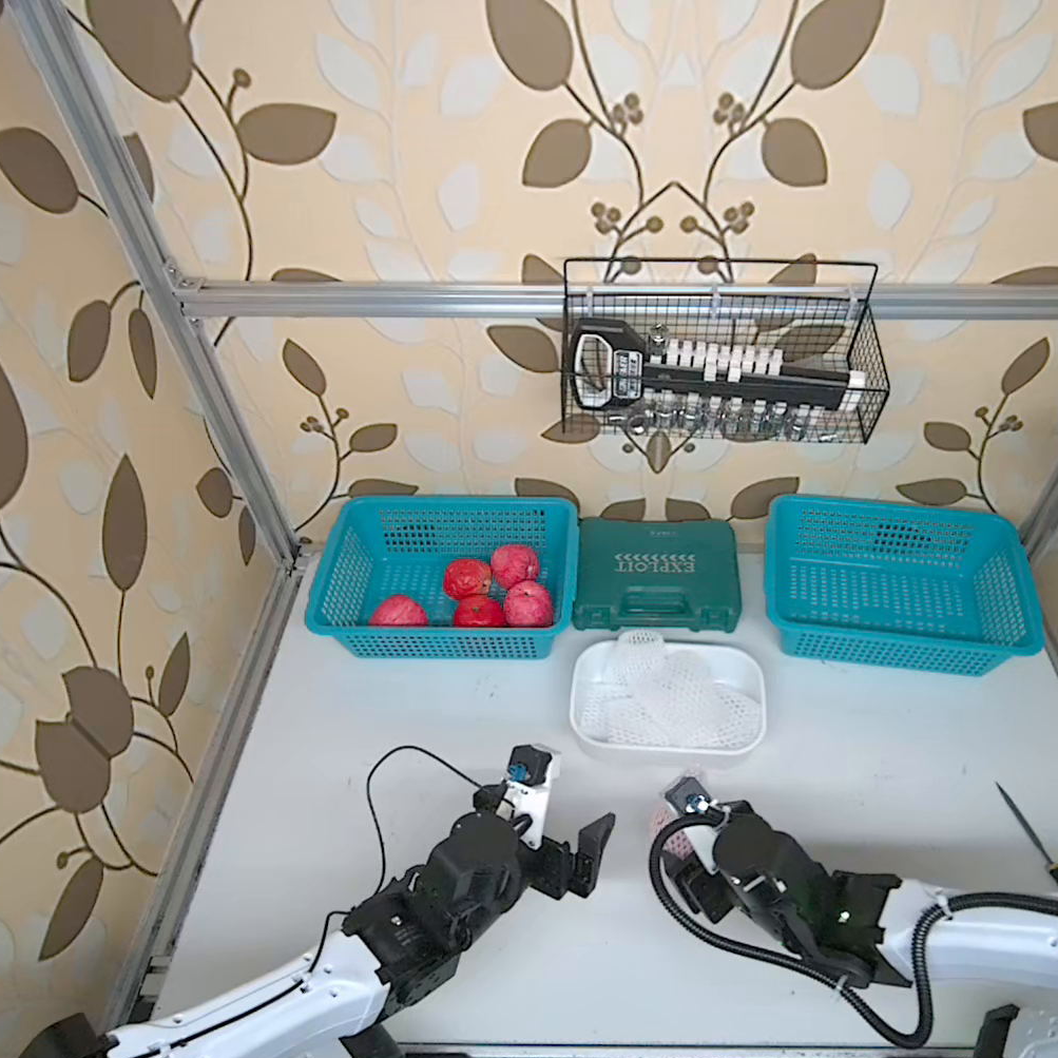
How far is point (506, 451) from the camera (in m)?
1.120
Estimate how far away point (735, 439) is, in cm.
113.8
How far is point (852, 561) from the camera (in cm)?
119.4
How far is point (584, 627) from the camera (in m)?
1.119
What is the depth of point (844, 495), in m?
1.189
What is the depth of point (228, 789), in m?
0.981
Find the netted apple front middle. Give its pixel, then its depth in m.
(465, 578), 1.117 m
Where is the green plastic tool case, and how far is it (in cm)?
(631, 574), 113.4 cm
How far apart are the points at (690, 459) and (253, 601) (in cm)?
71.4
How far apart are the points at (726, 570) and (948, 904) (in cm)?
65.2
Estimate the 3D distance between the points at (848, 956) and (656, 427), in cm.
60.0
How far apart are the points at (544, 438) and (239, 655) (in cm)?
56.1
